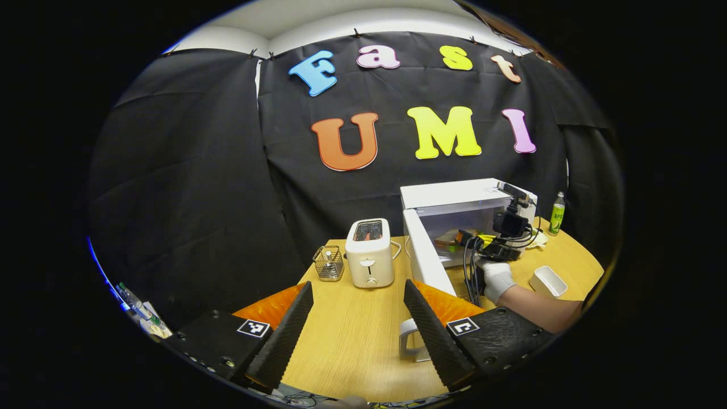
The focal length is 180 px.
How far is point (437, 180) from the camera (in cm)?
80.8
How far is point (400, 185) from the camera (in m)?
0.820
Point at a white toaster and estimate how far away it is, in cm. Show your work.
Location: (370, 236)
Edge pixels: (346, 255), (390, 251)
Apparent size = sqrt((390 - 346)^2 + (255 - 251)^2) = 44 px
Real size: about 11.5 cm
Distance = focal length * real size / apparent size = 180 * 11.5 / 44 = 47.0 cm
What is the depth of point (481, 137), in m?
0.720
